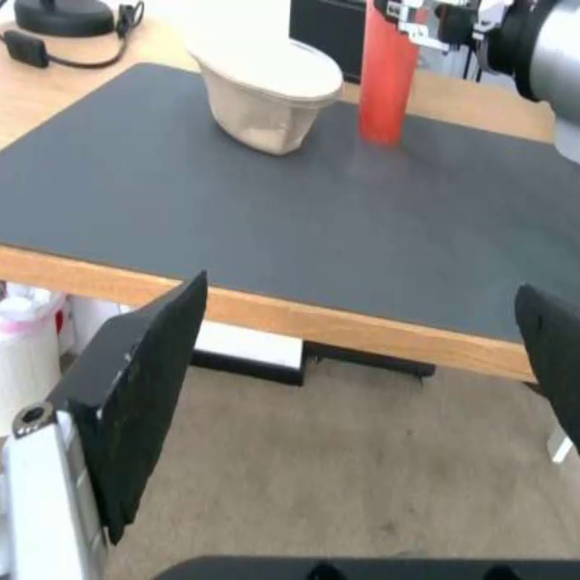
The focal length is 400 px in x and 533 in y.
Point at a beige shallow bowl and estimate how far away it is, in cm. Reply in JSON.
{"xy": [268, 108], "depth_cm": 39.7}
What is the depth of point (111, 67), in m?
0.570
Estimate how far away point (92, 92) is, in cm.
49.0
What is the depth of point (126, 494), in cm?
8.9
